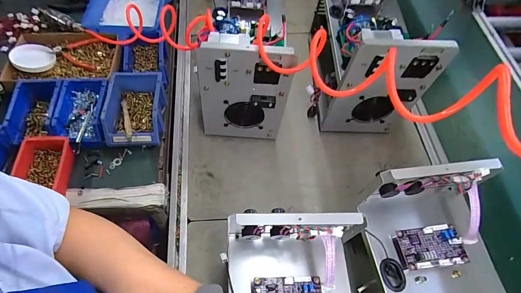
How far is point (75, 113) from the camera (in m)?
0.67
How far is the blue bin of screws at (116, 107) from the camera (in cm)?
71.3
